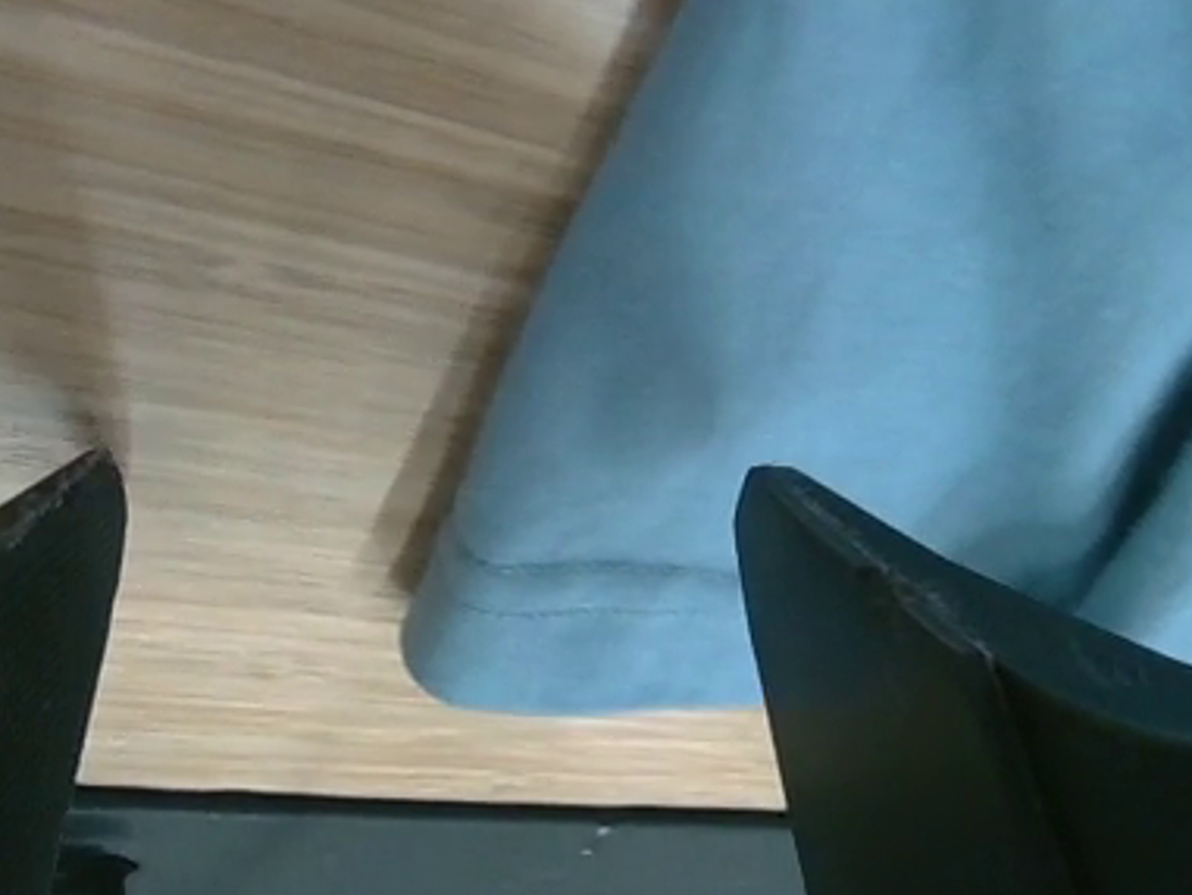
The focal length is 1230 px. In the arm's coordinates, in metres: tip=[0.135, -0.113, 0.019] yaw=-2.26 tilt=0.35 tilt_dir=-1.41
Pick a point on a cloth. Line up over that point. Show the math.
Cloth: pixel (1021, 208)
Where the gripper would land: (418, 433)
Offset right in the image ~ 0.074 m
Offset up in the image ~ 0.028 m
Image right, in the arm's axes = (cos(yaw), sin(yaw)) = (cos(-2.26), sin(-2.26)) = (-0.636, -0.772)
Image up, in the arm's axes = (-sin(yaw), cos(yaw)) = (0.772, -0.636)
Move = offset right * image right + offset up * image up = 0.074 * (-0.636, -0.772) + 0.028 * (0.772, -0.636) = (-0.025, -0.075) m
New position = tip + move = (0.135, -0.113) + (-0.025, -0.075) = (0.110, -0.188) m
Distance to move = sqrt((-0.025)**2 + (-0.075)**2) = 0.079 m
Lined up to begin with (within 0.02 m)? 0.079 >= 0.02, so no
